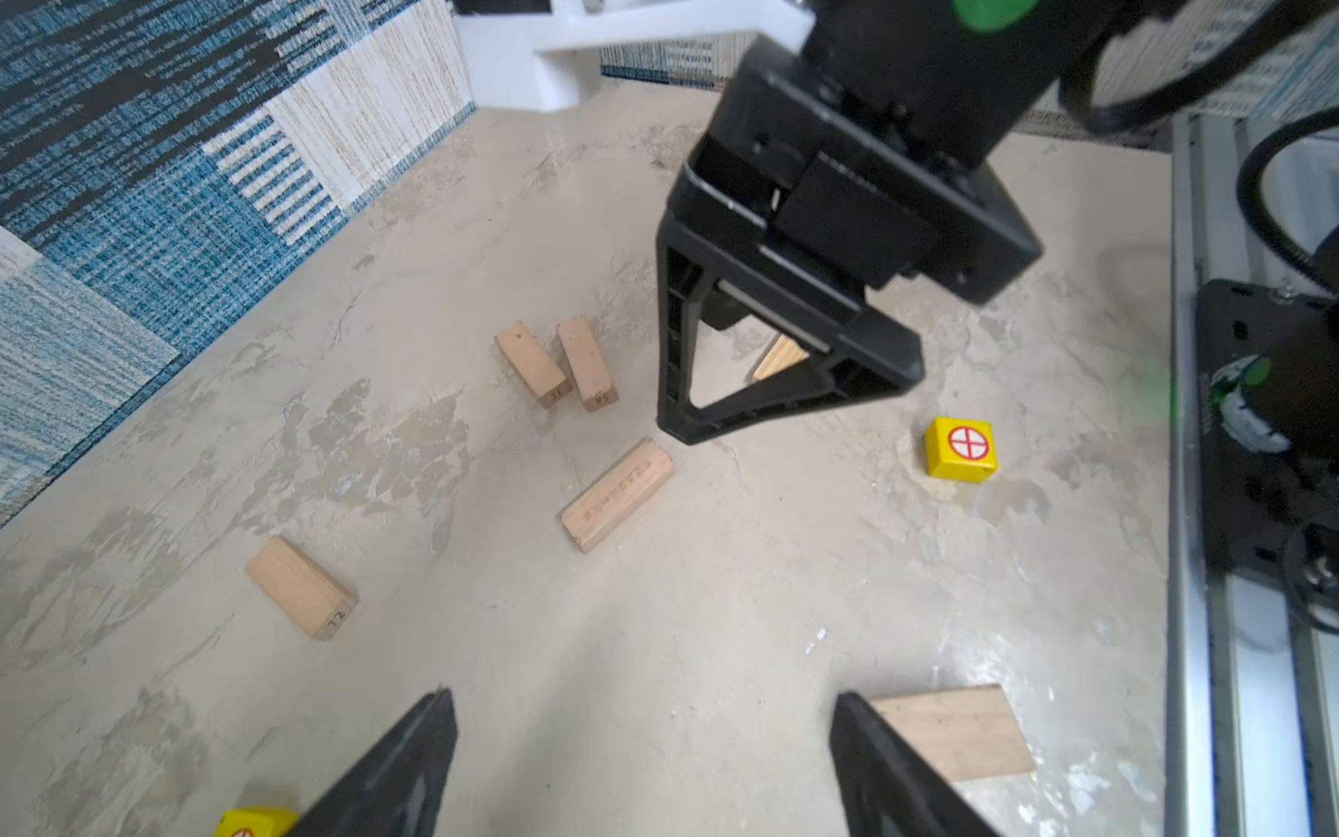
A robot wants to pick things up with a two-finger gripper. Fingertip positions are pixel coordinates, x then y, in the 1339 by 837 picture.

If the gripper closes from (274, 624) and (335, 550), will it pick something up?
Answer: Yes

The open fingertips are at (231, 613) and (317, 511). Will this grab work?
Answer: Yes

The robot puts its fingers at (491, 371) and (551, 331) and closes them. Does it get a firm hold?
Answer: Yes

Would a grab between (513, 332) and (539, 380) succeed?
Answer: No

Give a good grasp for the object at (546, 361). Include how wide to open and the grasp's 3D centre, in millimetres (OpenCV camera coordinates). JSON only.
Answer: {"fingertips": [[519, 408], [547, 329]], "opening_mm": 72, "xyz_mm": [-85, -27, 366]}

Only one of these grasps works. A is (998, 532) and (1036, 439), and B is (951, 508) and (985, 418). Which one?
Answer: B

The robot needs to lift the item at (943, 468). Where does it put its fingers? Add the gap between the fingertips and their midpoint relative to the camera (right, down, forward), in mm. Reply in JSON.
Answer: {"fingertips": [[905, 449], [1003, 461]], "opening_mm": 53, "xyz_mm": [186, 29, 281]}

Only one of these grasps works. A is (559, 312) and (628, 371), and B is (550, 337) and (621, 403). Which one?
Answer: B

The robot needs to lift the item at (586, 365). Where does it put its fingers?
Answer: [[553, 335], [622, 402]]

